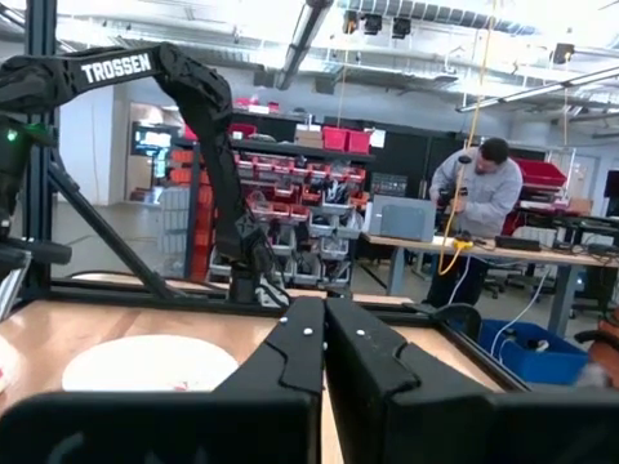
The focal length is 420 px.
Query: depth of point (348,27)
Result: From the lens, point (348,27) is about 4080 mm away.
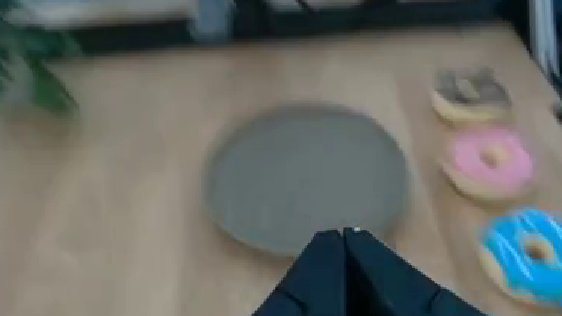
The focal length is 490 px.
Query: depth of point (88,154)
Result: From the lens, point (88,154) is about 537 mm away.
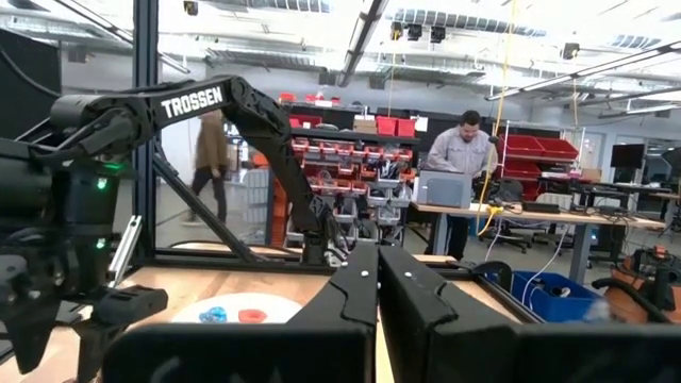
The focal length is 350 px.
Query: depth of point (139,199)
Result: From the lens, point (139,199) is about 699 mm away.
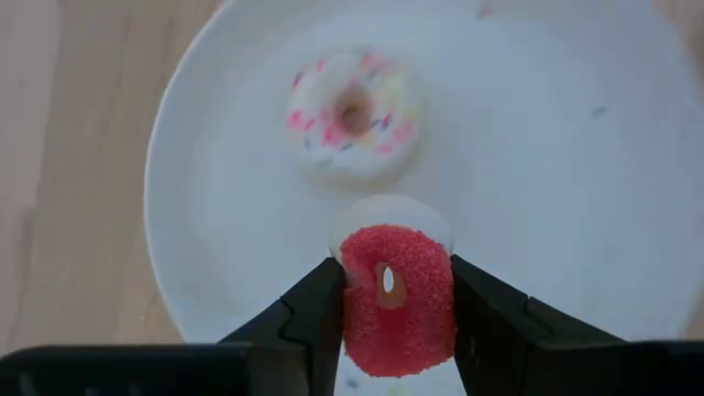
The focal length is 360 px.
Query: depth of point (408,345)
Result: From the lens, point (408,345) is about 90 mm away.
